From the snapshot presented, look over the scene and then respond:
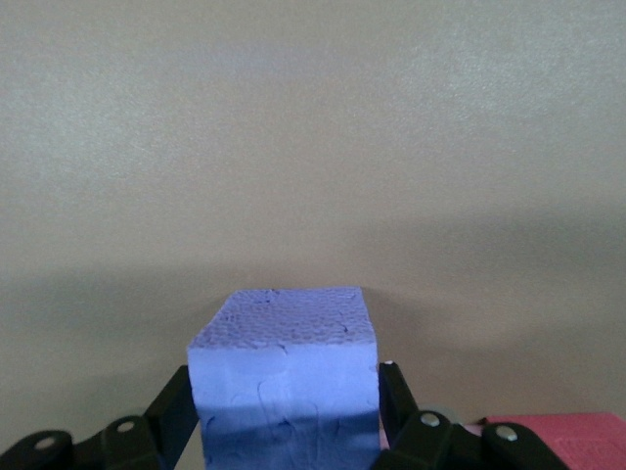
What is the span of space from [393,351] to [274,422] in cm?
7.6

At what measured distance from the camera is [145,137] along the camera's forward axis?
169 millimetres

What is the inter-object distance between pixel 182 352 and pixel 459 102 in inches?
6.75

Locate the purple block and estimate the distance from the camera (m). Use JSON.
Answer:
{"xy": [284, 383], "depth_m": 0.119}

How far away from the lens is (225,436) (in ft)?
0.401

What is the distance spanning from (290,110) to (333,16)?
4.3 cm

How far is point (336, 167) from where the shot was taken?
0.168m

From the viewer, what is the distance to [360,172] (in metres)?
0.168

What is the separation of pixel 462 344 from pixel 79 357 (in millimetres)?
185

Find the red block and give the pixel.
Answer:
(548, 441)

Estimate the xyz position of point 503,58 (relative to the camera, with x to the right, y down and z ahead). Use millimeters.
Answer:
(80, -76, 160)

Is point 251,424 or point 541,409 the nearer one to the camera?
point 251,424

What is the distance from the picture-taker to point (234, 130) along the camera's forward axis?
167mm

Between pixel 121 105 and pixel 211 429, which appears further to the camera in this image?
pixel 121 105

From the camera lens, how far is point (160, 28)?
0.163 metres

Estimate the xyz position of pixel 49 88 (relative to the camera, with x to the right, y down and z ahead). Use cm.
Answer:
(-11.9, -6.6, 16.7)

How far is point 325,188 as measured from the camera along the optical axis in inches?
6.68

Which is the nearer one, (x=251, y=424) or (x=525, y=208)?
(x=251, y=424)

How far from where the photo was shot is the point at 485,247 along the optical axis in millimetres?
171
